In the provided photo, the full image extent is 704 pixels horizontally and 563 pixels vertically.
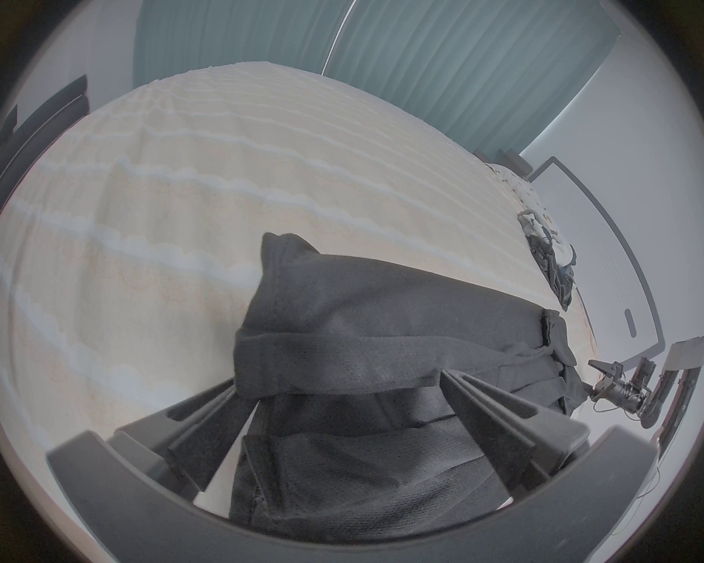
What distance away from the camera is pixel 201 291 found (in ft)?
0.294

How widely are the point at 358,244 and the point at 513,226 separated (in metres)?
0.615

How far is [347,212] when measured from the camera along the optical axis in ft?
0.545

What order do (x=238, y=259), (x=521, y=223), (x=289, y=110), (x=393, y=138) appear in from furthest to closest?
(x=521, y=223) → (x=393, y=138) → (x=289, y=110) → (x=238, y=259)

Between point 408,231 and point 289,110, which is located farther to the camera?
point 289,110

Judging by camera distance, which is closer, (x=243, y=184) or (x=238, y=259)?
(x=238, y=259)

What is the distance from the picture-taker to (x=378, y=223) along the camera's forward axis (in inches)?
6.96

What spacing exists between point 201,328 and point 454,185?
1.548ft

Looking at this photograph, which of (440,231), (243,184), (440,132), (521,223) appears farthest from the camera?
(440,132)

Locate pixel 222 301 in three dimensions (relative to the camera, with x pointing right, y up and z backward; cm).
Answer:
(-7.1, -1.1, -9.3)

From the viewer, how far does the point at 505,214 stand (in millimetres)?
492

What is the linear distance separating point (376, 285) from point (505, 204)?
2.662 ft

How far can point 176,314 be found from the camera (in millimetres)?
78

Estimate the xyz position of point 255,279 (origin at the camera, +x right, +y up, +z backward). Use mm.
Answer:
(-57, 1, -107)

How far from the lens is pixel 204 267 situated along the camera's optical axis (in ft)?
0.316

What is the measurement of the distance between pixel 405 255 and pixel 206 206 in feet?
0.552

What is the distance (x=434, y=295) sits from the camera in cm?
14.2

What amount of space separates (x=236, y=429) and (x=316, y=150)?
26.2cm

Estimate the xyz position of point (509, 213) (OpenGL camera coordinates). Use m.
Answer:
(0.554, 0.237, -0.526)

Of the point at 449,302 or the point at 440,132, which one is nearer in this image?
the point at 449,302

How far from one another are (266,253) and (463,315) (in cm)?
15.8

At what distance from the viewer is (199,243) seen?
100 mm

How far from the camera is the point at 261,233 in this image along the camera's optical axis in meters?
0.122
